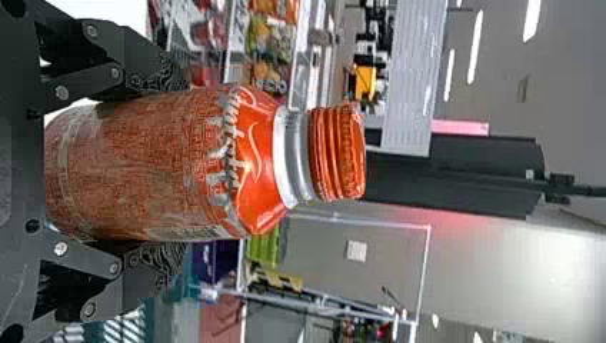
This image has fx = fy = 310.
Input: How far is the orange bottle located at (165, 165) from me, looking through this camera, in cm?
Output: Approx. 11.6 cm
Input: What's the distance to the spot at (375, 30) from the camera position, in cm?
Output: Approx. 857.3 cm
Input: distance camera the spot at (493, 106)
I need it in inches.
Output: Approx. 164.2 in
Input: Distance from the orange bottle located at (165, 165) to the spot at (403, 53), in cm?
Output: Approx. 133.9 cm
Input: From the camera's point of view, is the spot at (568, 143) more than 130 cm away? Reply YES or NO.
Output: YES
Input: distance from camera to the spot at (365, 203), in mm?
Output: Approx. 2068 mm
